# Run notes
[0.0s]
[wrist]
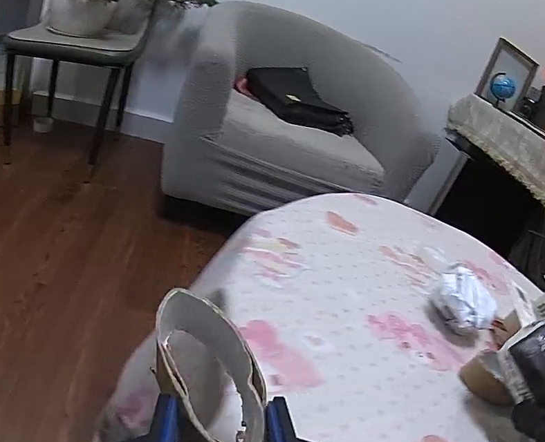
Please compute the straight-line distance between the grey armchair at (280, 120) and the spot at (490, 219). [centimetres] 100.1 centimetres
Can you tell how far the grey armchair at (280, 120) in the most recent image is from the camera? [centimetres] 120.2 centimetres
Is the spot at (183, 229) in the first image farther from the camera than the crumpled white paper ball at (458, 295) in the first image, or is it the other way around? the spot at (183, 229) in the first image
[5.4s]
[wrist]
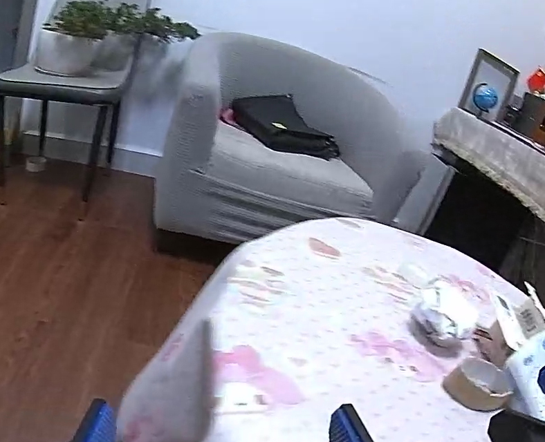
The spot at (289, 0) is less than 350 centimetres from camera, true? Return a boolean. true
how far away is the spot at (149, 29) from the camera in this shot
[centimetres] 128.4 centimetres
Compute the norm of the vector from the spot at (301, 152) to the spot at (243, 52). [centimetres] 43.4 centimetres
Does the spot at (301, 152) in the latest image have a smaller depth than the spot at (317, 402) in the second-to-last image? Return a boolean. false
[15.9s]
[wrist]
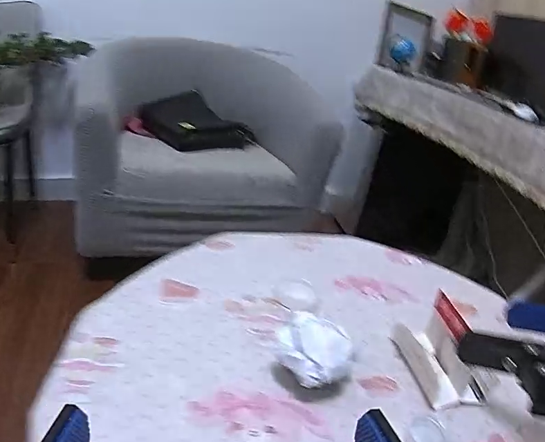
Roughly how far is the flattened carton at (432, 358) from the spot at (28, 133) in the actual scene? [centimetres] 149.7 centimetres
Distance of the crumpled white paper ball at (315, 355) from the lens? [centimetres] 24.6 centimetres
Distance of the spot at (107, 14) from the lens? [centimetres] 134.1 centimetres
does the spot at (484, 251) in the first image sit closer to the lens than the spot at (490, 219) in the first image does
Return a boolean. true
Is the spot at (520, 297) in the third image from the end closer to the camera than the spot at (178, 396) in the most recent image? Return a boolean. false
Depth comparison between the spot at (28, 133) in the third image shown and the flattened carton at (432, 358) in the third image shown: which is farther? the spot at (28, 133) in the third image shown
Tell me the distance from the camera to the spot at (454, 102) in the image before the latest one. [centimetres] 170.3 centimetres
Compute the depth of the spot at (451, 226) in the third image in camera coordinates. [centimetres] 169.6 centimetres
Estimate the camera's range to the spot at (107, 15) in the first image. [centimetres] 117.8 centimetres
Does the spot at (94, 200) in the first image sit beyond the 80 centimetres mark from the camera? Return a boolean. true
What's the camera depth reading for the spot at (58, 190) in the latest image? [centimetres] 156.3 centimetres
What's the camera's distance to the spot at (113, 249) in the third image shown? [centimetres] 107.8 centimetres
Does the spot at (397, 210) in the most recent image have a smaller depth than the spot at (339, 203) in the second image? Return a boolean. false
